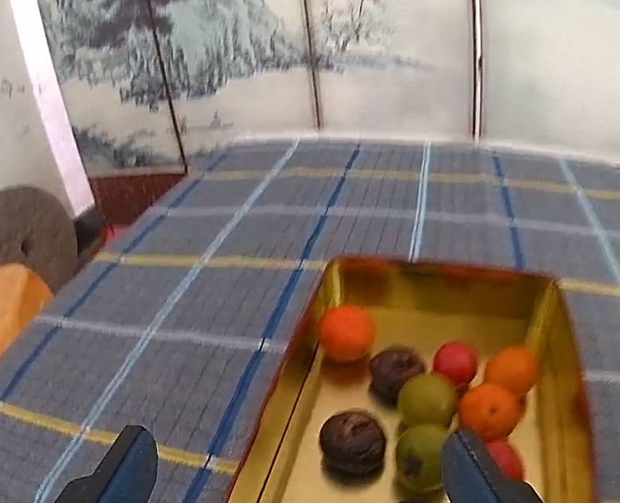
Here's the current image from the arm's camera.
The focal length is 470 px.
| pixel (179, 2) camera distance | 48.3 in |
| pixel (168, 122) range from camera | 58.2 in |
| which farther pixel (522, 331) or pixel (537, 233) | Pixel (537, 233) |
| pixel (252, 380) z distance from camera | 12.6 in |
